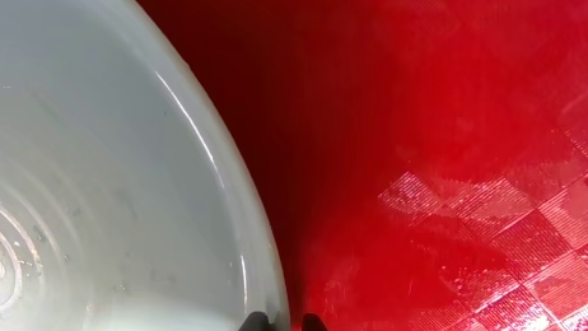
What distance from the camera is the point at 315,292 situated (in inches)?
3.91

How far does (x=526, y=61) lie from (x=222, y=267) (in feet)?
0.26

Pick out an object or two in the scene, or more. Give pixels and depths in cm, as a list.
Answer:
- plate (45,183): 10.0 cm
- tray (489,145): 8.4 cm

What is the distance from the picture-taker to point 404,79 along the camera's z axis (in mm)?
83

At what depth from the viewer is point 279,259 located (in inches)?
3.85

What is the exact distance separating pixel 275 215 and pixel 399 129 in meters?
0.03

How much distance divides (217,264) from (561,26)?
0.284 ft

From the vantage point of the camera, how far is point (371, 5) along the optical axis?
0.08 m

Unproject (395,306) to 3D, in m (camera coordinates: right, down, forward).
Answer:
(0.024, 0.033, 0.097)

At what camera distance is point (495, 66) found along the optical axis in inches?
3.14

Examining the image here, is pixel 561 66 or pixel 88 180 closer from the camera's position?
pixel 561 66

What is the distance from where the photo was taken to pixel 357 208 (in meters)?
0.09

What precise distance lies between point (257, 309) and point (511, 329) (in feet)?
0.19

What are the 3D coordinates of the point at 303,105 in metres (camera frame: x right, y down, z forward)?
(0.002, -0.013, 0.088)

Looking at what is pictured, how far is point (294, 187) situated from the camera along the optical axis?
0.09 m

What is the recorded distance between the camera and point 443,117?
0.275 feet
